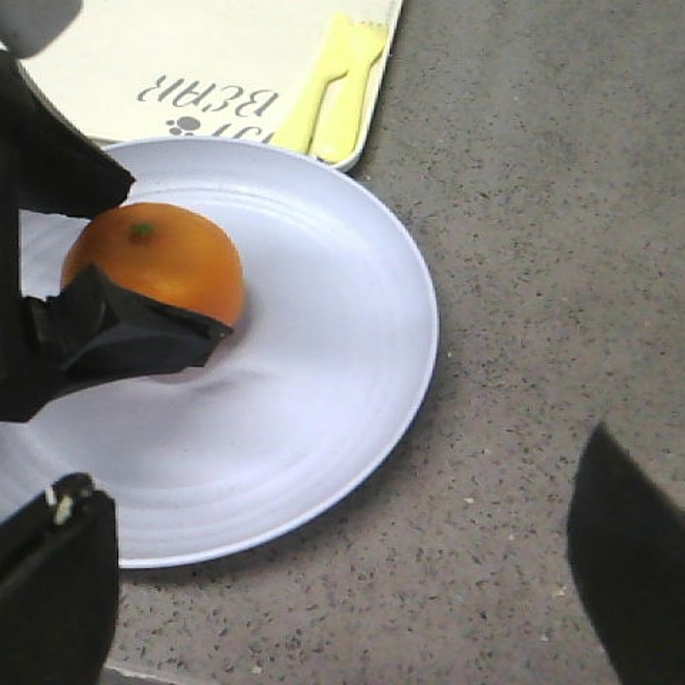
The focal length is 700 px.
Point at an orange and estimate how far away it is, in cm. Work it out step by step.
Pixel: (159, 250)
Opposite edges: (78, 236), (242, 275)
Size in the image = sqrt((242 - 78)^2 + (275 - 236)^2) = 169 px
Actual size: about 6.7 cm
Distance = focal length * actual size / size in the image = 700 * 6.7 / 169 = 27.8 cm
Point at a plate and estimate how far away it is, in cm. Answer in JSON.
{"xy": [216, 457], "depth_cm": 28.8}
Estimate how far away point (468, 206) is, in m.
0.389
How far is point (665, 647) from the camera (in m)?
0.087
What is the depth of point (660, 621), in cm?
8.8
